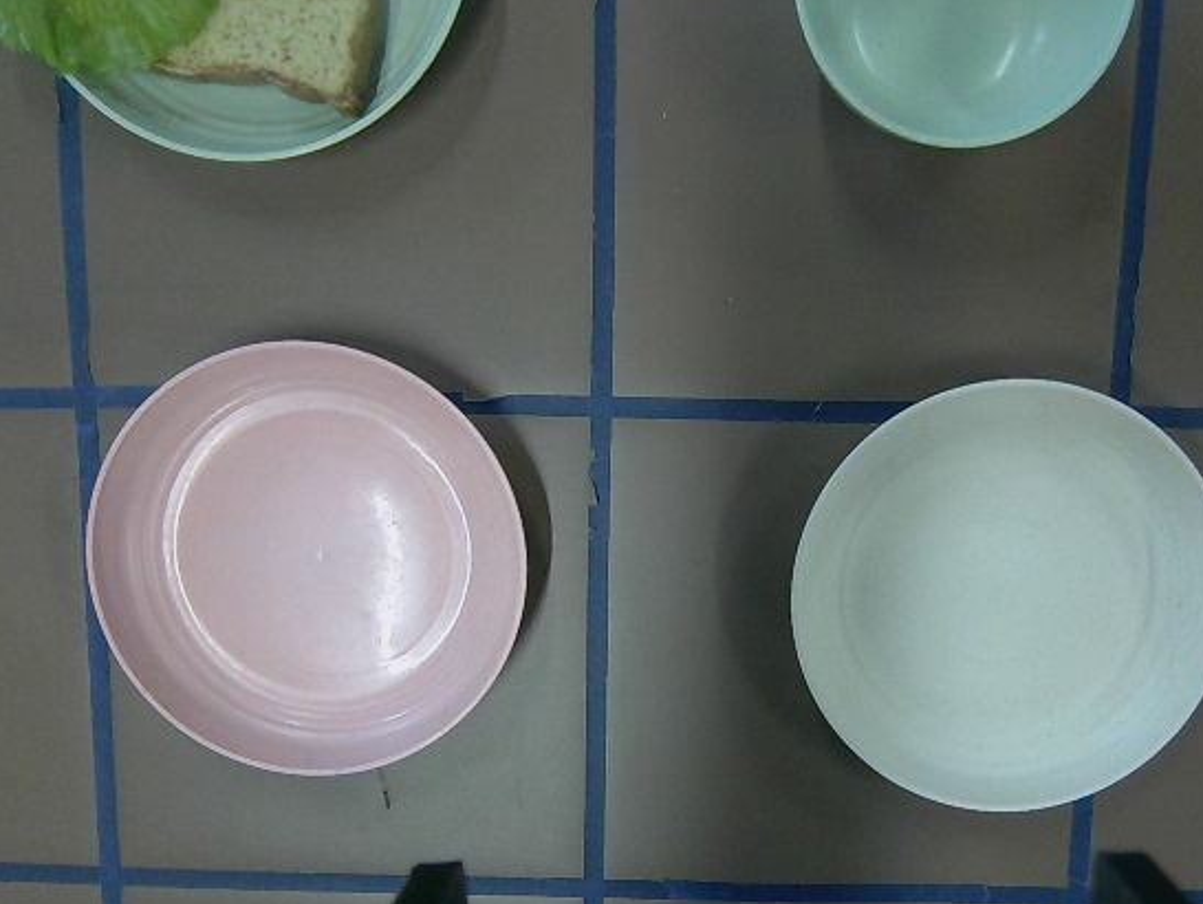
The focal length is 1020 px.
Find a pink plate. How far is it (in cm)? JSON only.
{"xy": [307, 543], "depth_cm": 49.2}
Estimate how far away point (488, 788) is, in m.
0.510
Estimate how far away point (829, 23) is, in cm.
43.8
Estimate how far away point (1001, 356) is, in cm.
47.8
